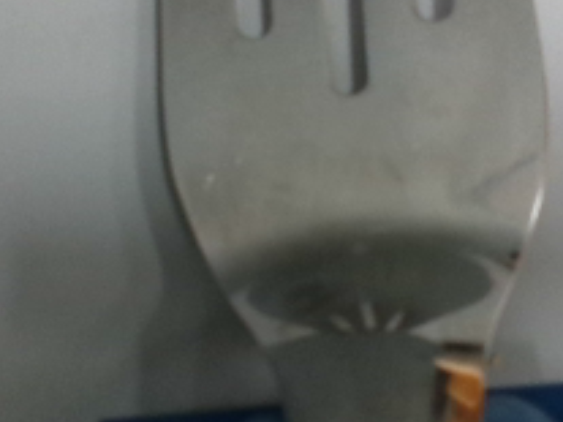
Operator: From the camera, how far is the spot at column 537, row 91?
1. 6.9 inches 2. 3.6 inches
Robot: 2. 3.6 inches
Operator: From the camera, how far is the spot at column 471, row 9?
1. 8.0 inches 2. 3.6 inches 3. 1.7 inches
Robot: 2. 3.6 inches
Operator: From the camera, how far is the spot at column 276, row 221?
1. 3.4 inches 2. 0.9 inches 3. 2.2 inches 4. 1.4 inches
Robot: 1. 3.4 inches
